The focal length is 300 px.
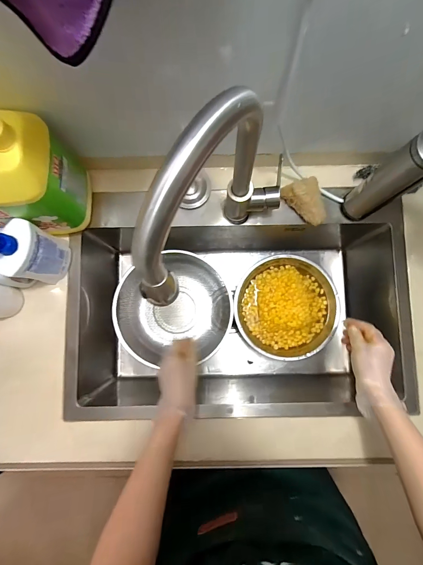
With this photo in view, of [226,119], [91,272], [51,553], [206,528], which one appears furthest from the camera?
[51,553]

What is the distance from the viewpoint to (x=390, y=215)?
1.995ft

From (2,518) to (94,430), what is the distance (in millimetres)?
1190

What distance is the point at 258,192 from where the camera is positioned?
53.9 cm

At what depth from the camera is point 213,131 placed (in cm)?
22.4

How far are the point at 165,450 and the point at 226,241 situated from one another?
19.56 inches

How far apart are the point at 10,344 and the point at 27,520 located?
1.342 metres

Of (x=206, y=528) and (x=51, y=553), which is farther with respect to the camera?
(x=51, y=553)

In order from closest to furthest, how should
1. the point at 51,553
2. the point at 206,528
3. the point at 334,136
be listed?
1. the point at 206,528
2. the point at 334,136
3. the point at 51,553

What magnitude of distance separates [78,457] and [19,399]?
195 mm

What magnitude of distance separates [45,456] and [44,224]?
1.665 feet

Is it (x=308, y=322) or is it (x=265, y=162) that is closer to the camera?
(x=265, y=162)

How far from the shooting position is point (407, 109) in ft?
1.571

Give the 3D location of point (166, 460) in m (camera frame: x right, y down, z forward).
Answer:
(-0.065, 0.258, 0.429)

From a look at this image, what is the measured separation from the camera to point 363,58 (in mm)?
509

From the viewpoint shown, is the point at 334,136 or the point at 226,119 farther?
the point at 334,136

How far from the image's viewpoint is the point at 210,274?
2.563 ft

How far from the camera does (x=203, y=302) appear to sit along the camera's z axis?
0.786 m

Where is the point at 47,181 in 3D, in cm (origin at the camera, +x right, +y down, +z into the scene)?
(-23.5, -14.5, 42.3)

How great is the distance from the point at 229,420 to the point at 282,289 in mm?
320

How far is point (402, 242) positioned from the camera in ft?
1.927

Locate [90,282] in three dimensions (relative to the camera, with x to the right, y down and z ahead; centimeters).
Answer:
(-28.9, 0.1, 70.8)

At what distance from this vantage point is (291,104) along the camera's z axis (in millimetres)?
599
